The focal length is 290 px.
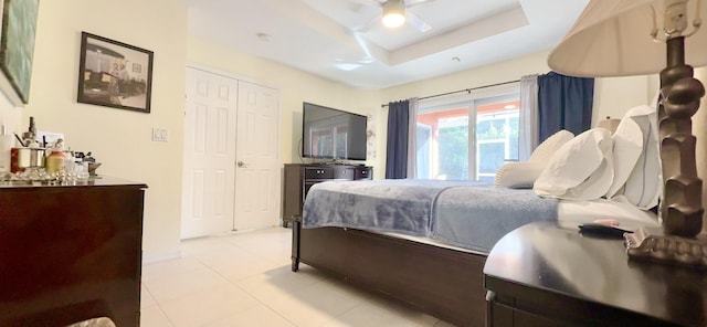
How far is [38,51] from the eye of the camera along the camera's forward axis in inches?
79.4

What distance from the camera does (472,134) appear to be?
14.1 ft

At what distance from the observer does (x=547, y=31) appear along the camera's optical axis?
307cm

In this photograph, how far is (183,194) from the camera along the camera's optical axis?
10.7 ft

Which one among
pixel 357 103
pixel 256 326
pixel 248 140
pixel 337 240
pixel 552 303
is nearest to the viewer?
pixel 552 303

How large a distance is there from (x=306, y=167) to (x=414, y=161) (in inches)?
71.7

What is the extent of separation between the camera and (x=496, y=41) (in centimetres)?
334

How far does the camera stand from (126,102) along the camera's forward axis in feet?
7.88

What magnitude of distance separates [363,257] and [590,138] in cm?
132

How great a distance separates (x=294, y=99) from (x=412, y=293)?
347 cm

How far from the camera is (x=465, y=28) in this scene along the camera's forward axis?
343 centimetres

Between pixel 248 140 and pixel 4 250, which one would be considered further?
pixel 248 140

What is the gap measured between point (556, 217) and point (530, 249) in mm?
753

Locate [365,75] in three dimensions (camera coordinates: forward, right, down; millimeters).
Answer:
(4641, 185, -1401)

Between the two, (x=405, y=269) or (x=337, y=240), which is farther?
(x=337, y=240)

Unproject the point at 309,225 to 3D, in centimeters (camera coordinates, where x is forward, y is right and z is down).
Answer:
(220, -33, 47)

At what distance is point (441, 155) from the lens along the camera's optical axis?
4.71m

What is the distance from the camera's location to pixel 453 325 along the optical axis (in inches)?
60.6

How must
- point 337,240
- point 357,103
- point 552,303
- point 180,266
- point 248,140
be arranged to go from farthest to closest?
point 357,103 → point 248,140 → point 180,266 → point 337,240 → point 552,303

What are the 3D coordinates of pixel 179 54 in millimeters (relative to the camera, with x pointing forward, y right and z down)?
(2686, -1606, -1004)

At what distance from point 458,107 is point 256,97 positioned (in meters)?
2.97

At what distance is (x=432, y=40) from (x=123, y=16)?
3225mm

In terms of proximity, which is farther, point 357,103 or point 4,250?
point 357,103
